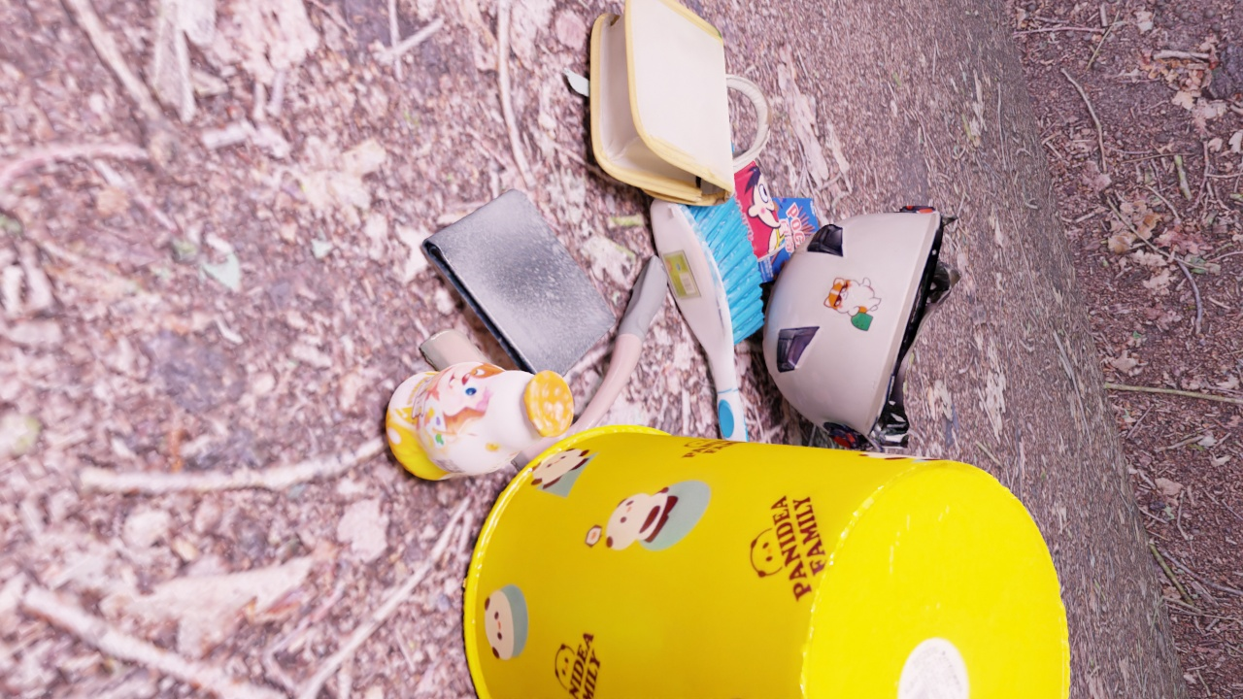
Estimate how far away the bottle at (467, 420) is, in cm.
49.1
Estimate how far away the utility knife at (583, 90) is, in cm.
77.7
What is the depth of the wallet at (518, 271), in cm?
58.5
